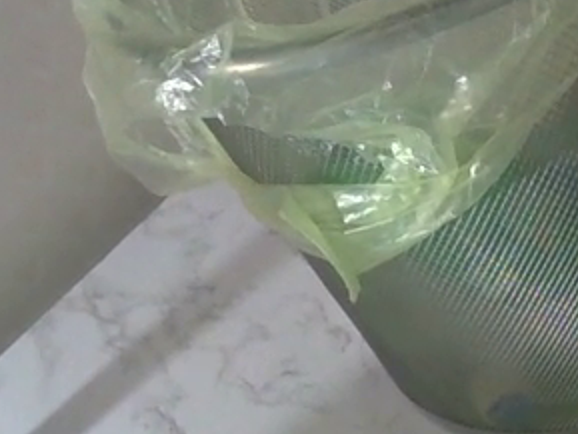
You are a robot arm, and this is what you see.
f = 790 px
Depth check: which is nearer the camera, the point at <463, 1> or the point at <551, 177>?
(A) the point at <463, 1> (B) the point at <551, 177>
(A) the point at <463, 1>
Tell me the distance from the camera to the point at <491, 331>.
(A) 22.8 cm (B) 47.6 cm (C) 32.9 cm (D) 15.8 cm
(C) 32.9 cm
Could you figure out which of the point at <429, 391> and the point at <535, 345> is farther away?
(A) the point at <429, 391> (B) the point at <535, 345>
(A) the point at <429, 391>
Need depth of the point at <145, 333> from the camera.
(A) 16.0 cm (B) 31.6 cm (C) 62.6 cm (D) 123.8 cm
(C) 62.6 cm
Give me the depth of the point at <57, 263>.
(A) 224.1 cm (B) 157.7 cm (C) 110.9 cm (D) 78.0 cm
(D) 78.0 cm
